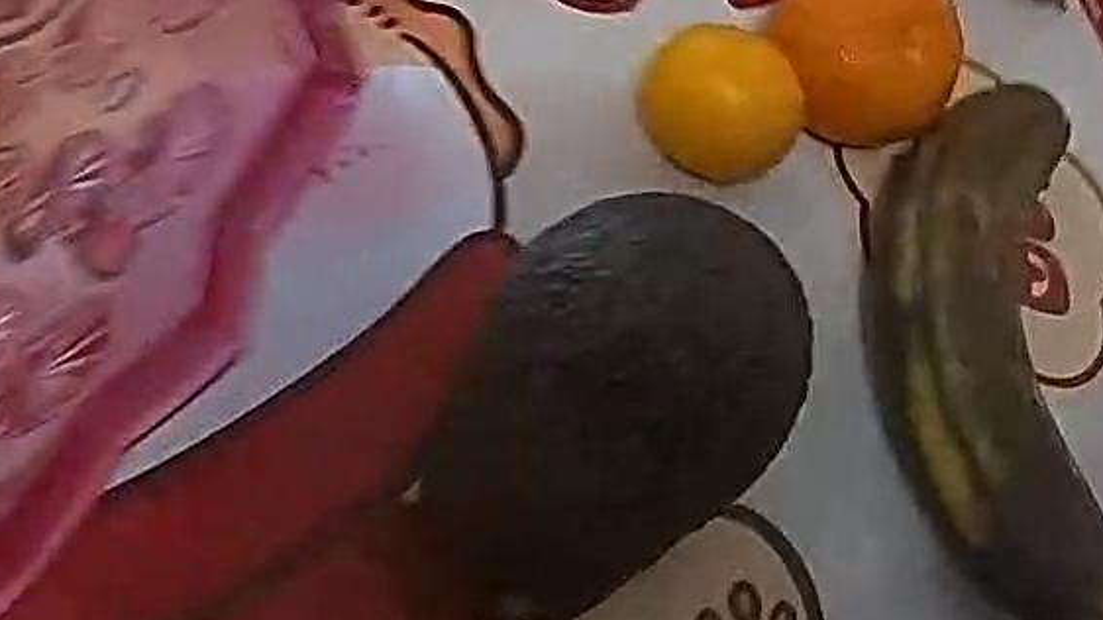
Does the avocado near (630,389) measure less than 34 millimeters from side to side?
Nope
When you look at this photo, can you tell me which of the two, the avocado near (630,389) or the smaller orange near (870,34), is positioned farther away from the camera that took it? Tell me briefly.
Looks like the smaller orange.
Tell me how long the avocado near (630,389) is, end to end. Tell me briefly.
Approximately 77 millimeters.
